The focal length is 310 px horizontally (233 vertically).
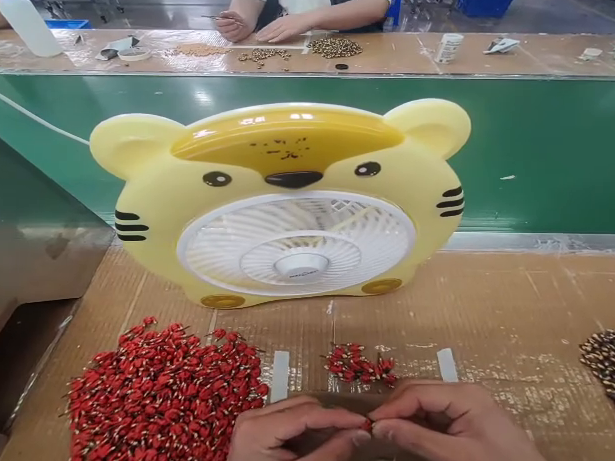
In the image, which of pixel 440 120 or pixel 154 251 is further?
pixel 154 251

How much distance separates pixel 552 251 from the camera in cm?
41.8

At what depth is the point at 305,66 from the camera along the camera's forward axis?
2.552 ft

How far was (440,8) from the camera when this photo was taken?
287.6 cm

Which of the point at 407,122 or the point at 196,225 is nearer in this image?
the point at 407,122

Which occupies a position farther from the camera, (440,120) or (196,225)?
(196,225)

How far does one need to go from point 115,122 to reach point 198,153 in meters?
0.048

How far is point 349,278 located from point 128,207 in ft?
0.645

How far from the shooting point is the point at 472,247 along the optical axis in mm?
432

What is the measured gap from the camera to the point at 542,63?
797 millimetres

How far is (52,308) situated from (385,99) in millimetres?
1059

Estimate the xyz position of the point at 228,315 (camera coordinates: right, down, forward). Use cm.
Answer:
(-9.0, 12.7, 36.9)

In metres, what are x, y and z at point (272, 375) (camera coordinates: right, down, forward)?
(-0.034, 0.191, 0.328)

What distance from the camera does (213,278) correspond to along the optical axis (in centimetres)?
27.5

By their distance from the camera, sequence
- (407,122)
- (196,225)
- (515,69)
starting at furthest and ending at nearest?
1. (515,69)
2. (196,225)
3. (407,122)

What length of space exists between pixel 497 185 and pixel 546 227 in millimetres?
532

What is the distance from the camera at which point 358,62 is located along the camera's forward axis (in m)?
0.794

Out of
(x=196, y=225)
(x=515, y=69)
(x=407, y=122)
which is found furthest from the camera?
(x=515, y=69)

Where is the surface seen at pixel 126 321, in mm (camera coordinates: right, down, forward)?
(-205, 134, 365)

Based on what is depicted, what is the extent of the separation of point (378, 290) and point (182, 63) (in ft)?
2.959

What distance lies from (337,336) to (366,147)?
11.09 inches

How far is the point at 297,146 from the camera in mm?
150

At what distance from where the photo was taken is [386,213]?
0.215 m
